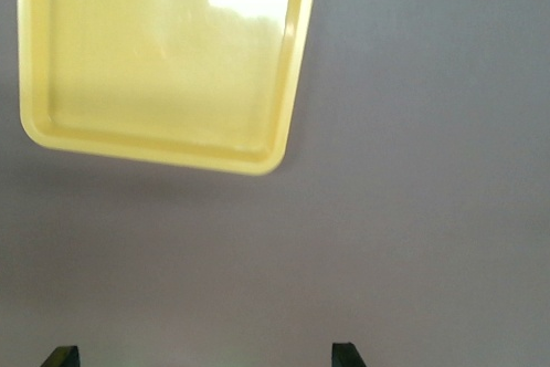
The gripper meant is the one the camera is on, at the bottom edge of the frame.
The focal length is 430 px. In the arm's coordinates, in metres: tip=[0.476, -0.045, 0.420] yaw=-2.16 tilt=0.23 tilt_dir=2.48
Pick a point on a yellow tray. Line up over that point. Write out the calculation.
Yellow tray: at (161, 35)
Where the gripper would land: (228, 131)
Offset right in the image ≈ -0.079 m
Offset up in the image ≈ 0.119 m
Image right, in the arm's axes = (cos(yaw), sin(yaw)) = (cos(-2.16), sin(-2.16)) = (-0.556, -0.831)
Image up, in the arm's axes = (-sin(yaw), cos(yaw)) = (0.831, -0.556)
Move = offset right × image right + offset up × image up = -0.079 × (-0.556, -0.831) + 0.119 × (0.831, -0.556) = (0.143, -0.001) m
Goal = tip + move = (0.476, -0.045) + (0.143, -0.001) = (0.619, -0.046) m
Length of the move = √(0.143² + (-0.001)²) = 0.143 m
Already lined up (within 0.02 m)? 0.143 ≥ 0.02, so no
